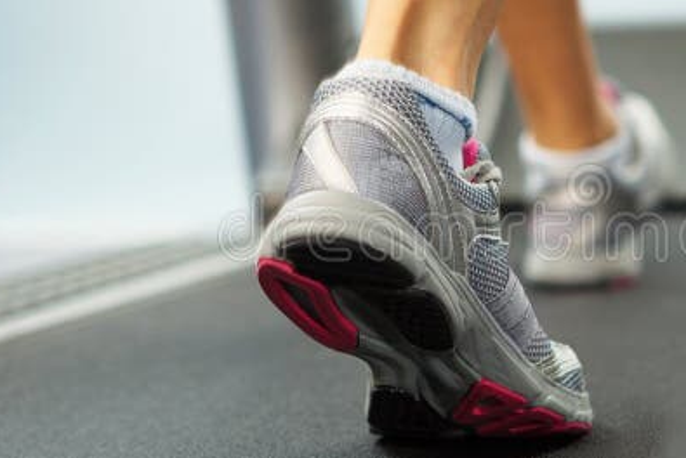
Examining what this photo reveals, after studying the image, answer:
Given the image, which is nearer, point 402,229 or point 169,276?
point 402,229

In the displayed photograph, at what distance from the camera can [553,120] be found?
1527mm

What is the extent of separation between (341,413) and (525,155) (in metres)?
0.59

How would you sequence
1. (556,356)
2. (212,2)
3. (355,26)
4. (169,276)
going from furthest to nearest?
(212,2) → (355,26) → (169,276) → (556,356)

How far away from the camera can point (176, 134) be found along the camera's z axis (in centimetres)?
302

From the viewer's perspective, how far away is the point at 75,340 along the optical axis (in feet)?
4.87

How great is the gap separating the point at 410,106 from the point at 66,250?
2338mm

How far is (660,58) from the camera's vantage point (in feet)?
7.05

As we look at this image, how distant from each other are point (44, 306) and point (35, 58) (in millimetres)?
1559

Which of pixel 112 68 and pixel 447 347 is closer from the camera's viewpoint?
pixel 447 347

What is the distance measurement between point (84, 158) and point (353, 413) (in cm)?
215

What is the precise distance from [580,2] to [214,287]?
59 centimetres

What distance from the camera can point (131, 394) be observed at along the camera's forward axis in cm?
123

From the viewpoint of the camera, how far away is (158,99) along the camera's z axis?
3026mm

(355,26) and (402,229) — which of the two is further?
(355,26)

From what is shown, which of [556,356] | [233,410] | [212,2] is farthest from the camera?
[212,2]

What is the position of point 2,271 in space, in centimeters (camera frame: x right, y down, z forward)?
(-73, 9, 304)

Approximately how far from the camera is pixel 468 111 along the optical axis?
88 centimetres

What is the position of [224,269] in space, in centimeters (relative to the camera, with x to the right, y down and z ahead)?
(-16, 5, 187)

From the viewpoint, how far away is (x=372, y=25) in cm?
87

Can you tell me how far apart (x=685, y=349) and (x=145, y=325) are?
0.61m

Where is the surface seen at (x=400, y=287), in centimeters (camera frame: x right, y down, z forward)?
(3, 3, 80)

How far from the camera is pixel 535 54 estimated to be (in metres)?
1.47
